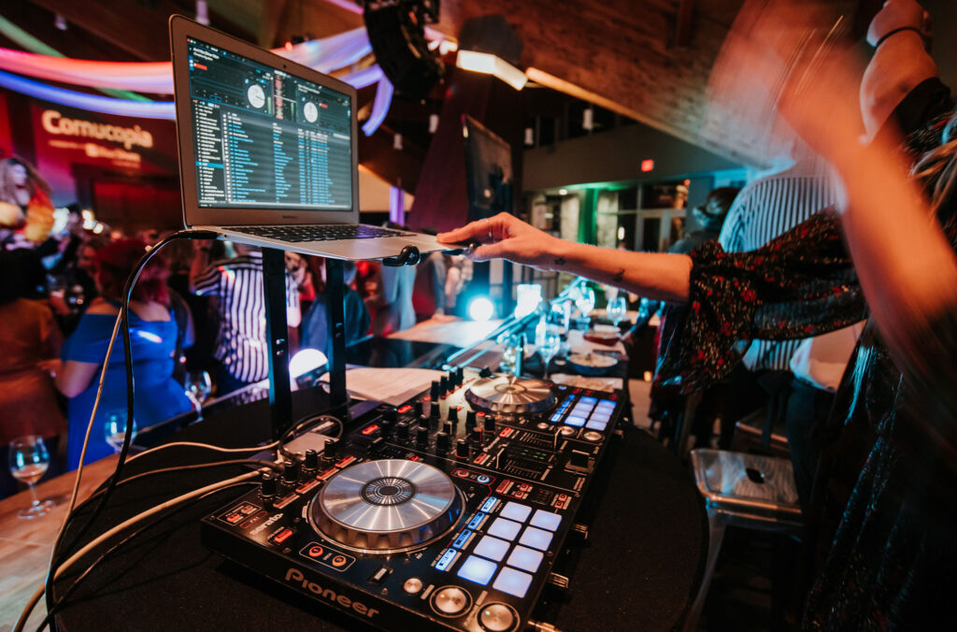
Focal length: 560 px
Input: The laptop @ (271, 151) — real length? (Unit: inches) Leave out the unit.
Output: 14.4
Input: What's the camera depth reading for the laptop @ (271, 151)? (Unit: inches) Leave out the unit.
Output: 27.1
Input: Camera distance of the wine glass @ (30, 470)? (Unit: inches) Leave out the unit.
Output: 45.9
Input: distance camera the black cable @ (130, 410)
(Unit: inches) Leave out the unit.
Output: 20.8
